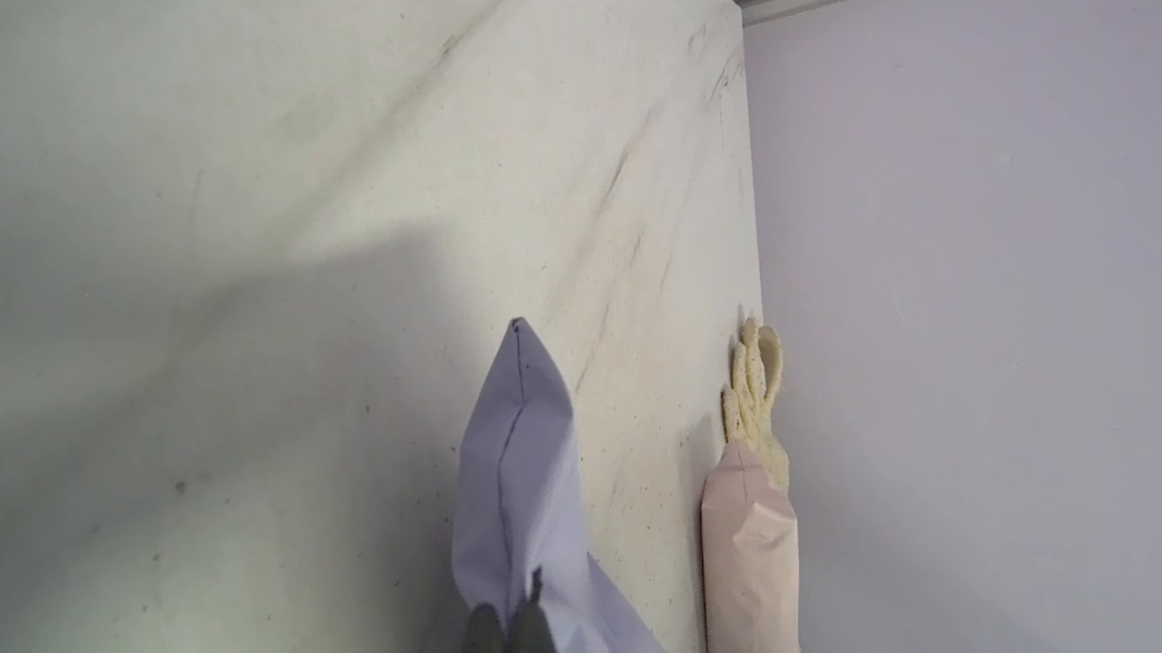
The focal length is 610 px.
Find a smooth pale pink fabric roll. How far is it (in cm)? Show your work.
Position in the image: (746, 508)
Endpoints: (706, 618), (797, 614)
Size in pixels = √((797 - 706)² + (618 - 614)²) = 91 px
True size ≈ 4.9 cm
Distance from the camera = focal length × true size / size in pixels = 610 × 4.9 / 91 = 32.8 cm
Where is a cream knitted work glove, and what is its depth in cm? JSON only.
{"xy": [758, 358], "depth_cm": 46.8}
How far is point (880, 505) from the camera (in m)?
0.578
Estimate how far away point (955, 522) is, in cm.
55.0
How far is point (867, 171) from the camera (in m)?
0.535
